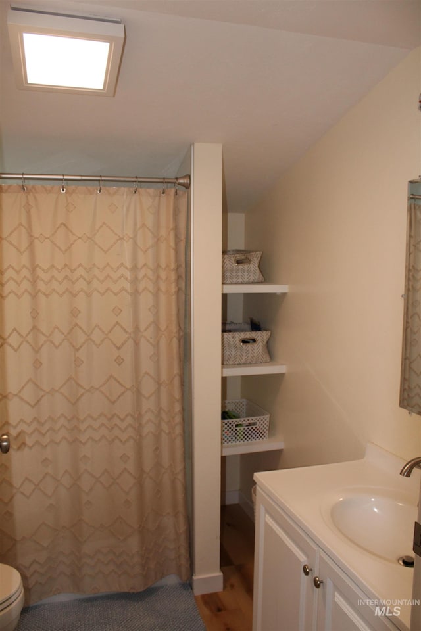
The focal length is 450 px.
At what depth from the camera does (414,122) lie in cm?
155

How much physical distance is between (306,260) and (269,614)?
1.54 metres

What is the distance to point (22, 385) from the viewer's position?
2.08 m

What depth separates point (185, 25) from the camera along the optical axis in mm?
1422

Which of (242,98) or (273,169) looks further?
(273,169)

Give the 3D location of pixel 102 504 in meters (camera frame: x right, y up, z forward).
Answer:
(-0.53, -0.93, 2.22)

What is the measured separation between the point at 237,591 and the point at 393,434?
1.28 metres

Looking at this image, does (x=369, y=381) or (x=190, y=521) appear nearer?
(x=369, y=381)

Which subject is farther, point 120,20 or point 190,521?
point 190,521

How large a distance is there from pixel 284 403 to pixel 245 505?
1.00 meters

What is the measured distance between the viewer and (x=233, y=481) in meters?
3.27

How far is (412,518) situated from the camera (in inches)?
55.7

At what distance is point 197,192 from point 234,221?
1.09m

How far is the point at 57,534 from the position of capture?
2.18 meters

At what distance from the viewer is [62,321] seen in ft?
6.97

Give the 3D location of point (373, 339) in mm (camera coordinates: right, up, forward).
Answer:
(638, -94, 1770)

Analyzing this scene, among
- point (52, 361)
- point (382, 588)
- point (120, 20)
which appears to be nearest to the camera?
point (382, 588)

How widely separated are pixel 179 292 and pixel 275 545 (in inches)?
48.9

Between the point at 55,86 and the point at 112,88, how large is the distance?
195 millimetres

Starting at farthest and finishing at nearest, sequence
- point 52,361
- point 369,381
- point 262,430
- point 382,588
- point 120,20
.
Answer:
point 262,430 > point 52,361 > point 369,381 > point 120,20 > point 382,588

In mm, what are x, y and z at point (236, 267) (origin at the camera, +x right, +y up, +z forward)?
(146, 268, 2531)

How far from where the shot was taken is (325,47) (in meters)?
1.55

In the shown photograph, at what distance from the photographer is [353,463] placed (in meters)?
1.78
